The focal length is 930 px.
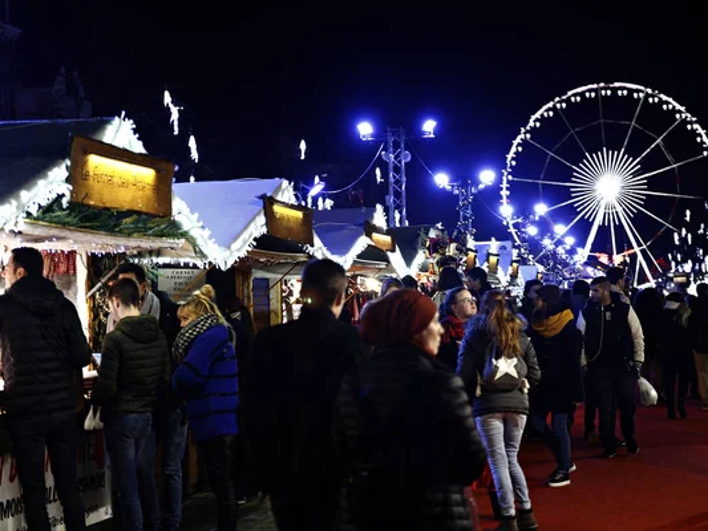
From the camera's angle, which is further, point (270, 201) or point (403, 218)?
point (403, 218)

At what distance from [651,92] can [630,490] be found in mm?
25081

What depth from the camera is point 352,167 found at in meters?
67.8

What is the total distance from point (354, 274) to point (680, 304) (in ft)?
17.2

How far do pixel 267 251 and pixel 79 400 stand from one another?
4.69 m

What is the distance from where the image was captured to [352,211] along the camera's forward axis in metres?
14.5

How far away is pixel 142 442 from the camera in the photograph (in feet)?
20.6

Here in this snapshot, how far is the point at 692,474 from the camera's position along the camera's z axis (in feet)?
29.2

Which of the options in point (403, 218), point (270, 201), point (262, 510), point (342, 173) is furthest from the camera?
point (342, 173)

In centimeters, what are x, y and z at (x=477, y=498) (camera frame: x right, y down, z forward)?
(112, 211, 845)

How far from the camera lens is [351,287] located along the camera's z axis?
53.0 ft

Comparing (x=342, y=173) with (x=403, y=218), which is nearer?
(x=403, y=218)

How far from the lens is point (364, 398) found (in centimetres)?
345

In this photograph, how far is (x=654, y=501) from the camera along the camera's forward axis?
309 inches

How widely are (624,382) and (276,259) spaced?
4.21 metres

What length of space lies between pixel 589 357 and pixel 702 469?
5.69 ft

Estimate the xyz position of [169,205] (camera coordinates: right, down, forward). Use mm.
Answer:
(-1459, -478, 7393)

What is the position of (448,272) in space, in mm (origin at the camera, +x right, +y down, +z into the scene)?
(1030, 80, 10186)

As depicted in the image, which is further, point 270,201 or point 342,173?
point 342,173

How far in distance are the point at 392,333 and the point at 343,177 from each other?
6326 centimetres

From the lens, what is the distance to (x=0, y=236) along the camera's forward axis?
22.7 feet

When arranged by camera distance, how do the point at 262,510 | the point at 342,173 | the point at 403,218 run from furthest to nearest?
the point at 342,173, the point at 403,218, the point at 262,510

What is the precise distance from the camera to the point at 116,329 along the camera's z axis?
6054mm
